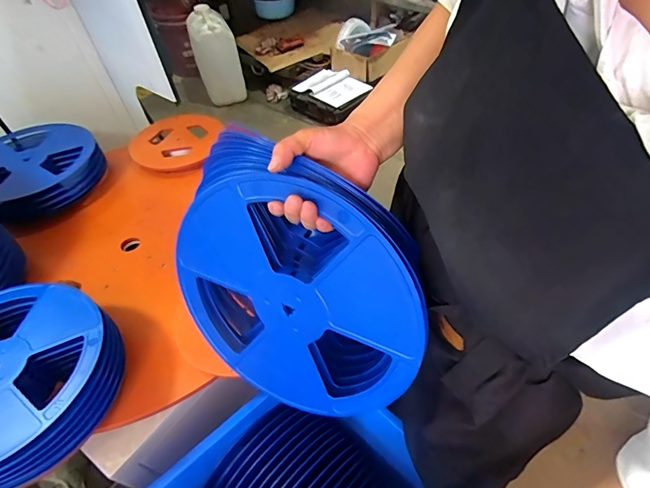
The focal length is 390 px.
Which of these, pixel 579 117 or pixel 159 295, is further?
pixel 159 295

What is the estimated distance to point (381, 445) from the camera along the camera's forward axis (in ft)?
2.780

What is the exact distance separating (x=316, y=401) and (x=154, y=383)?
0.397 meters

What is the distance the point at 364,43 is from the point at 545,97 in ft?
7.497

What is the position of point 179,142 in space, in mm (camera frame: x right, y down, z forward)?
(-435, -307, 1234)

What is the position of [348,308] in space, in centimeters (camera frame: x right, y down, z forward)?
(2.7, 7.2, 43.5)

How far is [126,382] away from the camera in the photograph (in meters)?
0.761

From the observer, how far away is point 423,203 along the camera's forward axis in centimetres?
31.6

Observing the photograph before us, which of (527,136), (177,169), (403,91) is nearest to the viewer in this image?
(527,136)

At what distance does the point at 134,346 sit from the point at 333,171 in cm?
61.4

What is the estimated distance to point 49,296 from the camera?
0.784 m

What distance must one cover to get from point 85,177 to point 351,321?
973mm

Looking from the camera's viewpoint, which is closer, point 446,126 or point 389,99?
point 446,126

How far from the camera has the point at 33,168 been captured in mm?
1097

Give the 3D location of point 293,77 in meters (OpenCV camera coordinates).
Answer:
(-0.177, -0.986, 2.347)

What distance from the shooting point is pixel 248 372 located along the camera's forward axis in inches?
21.85

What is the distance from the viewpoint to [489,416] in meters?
0.440

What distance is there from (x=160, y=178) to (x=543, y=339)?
1.123m

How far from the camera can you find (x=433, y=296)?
0.434 metres

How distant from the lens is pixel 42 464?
2.117 feet

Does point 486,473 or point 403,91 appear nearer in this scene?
point 403,91

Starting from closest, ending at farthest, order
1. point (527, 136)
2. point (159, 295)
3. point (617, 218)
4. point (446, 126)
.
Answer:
point (617, 218) → point (527, 136) → point (446, 126) → point (159, 295)

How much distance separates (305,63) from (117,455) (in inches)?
85.62
